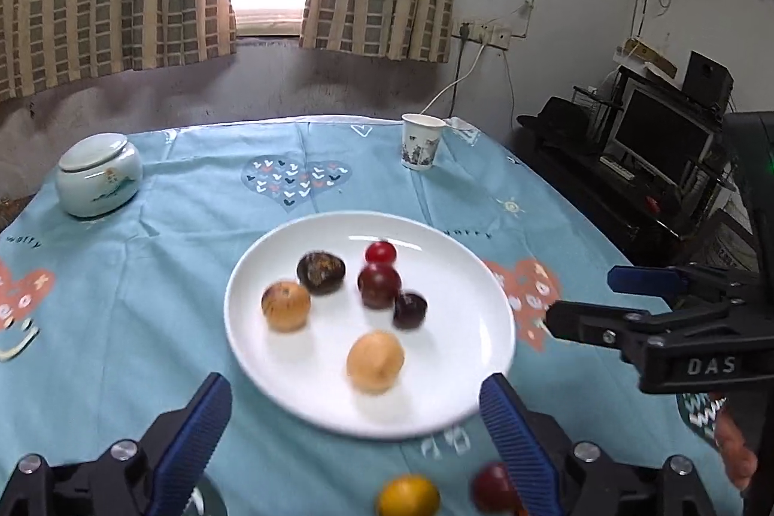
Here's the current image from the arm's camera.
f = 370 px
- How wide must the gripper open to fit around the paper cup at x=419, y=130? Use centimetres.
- about 5.9 cm
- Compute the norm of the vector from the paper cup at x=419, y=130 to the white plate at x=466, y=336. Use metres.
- about 0.355 m
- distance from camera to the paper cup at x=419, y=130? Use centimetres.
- about 54.0 cm
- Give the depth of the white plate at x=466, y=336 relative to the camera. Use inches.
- about 12.9 in
